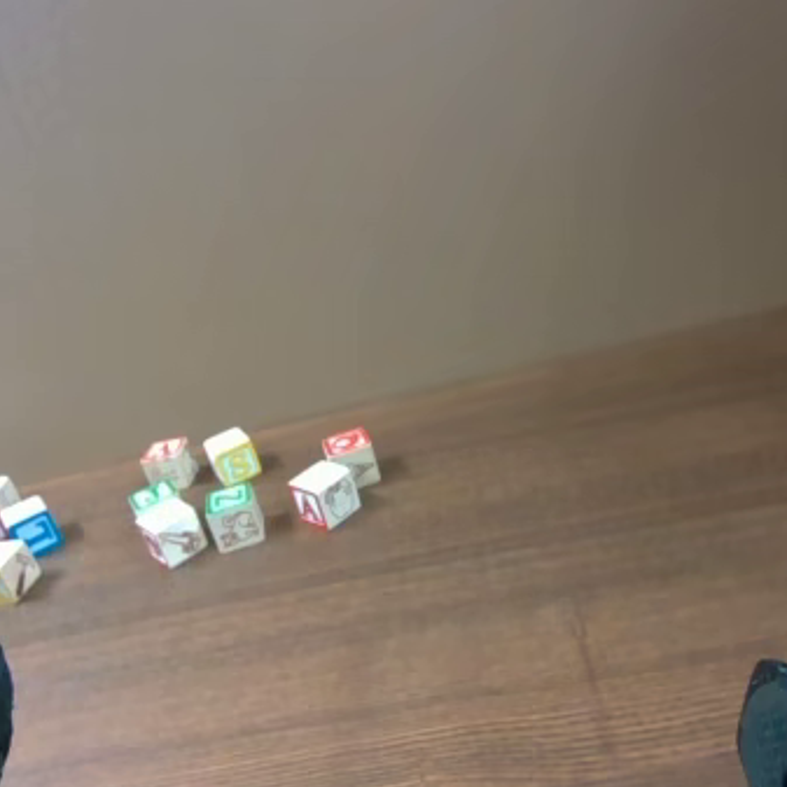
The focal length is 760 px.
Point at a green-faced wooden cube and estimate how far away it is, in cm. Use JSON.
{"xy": [234, 517], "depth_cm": 47.5}
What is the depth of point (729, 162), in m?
0.56
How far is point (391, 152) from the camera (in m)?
0.55
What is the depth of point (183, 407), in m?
0.64
